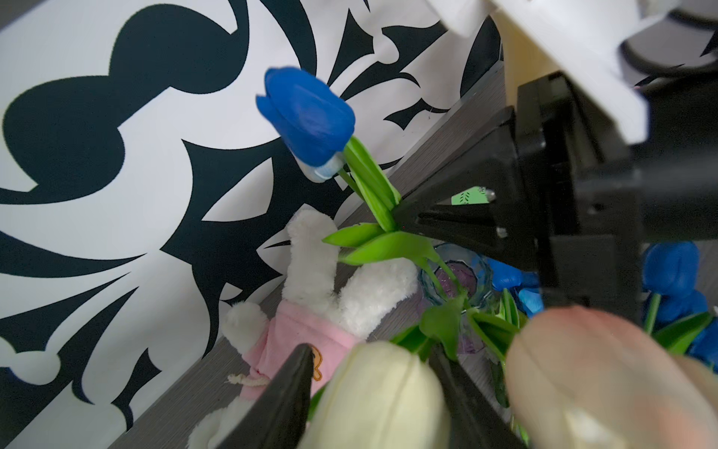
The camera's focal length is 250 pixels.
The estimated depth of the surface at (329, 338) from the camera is 28.6 cm.
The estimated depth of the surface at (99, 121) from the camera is 22.6 cm.
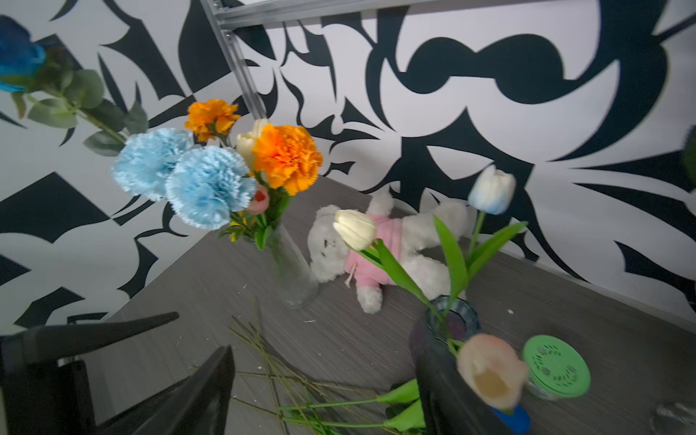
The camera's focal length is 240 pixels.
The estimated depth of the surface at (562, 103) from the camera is 31.7 cm.
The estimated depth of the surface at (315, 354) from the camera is 43.8 cm.
